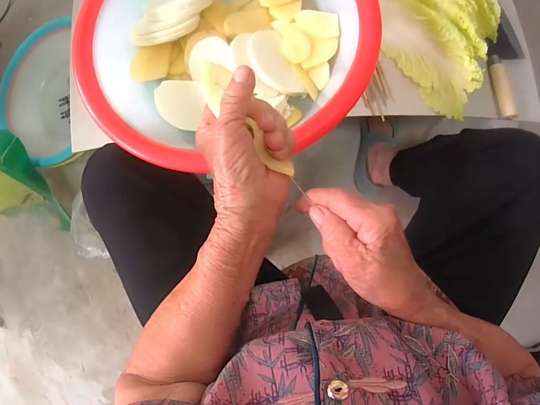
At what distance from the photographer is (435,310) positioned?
0.247m

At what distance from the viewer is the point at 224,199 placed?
0.256 meters

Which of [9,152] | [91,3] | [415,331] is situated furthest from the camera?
[9,152]

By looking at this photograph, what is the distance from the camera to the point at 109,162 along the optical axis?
36.4cm

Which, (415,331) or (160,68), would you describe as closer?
(415,331)

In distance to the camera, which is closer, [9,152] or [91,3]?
[91,3]

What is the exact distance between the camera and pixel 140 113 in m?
0.450

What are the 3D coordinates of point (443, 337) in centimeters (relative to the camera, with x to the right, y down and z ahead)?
(13.7, 9.9, 22.5)

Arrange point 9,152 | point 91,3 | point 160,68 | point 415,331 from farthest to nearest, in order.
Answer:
point 9,152 → point 160,68 → point 91,3 → point 415,331

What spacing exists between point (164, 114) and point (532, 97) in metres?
0.585

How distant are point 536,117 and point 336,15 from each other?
0.358 meters

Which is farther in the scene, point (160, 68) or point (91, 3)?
point (160, 68)

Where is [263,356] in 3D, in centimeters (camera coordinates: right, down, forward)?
(-0.3, 10.7, 22.2)

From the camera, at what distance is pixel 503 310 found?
0.343 meters

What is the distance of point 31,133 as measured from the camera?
0.702 meters

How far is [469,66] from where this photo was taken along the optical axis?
0.411 m

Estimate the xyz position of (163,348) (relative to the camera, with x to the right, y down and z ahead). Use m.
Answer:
(-0.086, 0.120, 0.253)

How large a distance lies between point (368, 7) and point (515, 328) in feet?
2.815

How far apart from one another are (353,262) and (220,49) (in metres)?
0.315

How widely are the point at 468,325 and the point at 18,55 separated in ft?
3.354

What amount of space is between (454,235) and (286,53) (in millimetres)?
315

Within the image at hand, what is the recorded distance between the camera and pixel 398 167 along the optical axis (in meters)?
0.581

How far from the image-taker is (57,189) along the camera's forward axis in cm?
79.7
